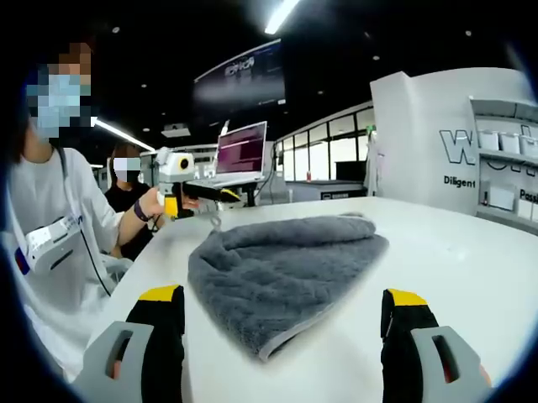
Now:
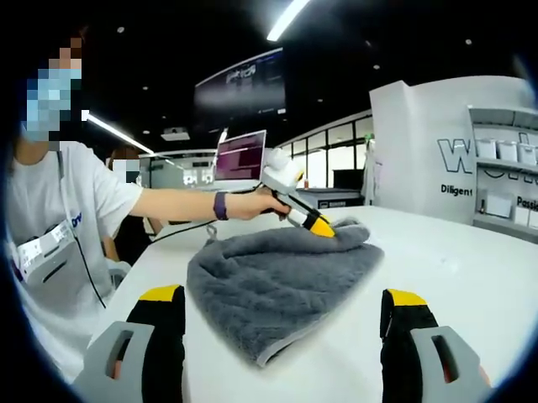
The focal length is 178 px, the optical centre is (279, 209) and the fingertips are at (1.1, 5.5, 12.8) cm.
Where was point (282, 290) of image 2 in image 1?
[286, 280]
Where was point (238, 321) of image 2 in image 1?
[239, 313]
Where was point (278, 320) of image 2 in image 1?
[282, 311]
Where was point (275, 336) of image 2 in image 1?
[278, 328]
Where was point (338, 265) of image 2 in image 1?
[342, 255]
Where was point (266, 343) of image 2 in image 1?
[268, 336]
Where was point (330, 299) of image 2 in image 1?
[335, 289]
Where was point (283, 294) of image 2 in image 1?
[287, 284]
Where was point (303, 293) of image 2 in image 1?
[307, 283]
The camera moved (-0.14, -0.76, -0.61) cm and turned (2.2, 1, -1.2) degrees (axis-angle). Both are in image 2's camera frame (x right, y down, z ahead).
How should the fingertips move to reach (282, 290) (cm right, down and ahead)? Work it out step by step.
In image 1: (286, 280)
Lens distortion: small
Without the rotation = (286, 280) rotated by (-2.2, -1, 1.2) degrees = (281, 288)
Disparity in y = 288 - 290 = -2 px, too small to triangulate
Depth ≈ 21.6 cm
Right of the camera ≈ 0.4 cm
Down from the camera ≈ 10.6 cm
From the fingertips = (right, down, depth) - fingertips = (0.4, 10.6, 21.6) - (1.1, 5.5, 12.8) = (-0.7, 5.1, 8.8) cm
Would the fingertips close on that exact spot? no
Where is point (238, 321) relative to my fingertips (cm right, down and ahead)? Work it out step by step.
In image 1: (239, 313)
Lens distortion: too large to triangulate
Depth ≈ 15.3 cm
Right of the camera ≈ -4.2 cm
Down from the camera ≈ 11.4 cm
From the fingertips = (right, down, depth) - fingertips = (-4.2, 11.4, 15.3) - (1.1, 5.5, 12.8) = (-5.3, 5.9, 2.5) cm
Would the fingertips close on that exact spot? no
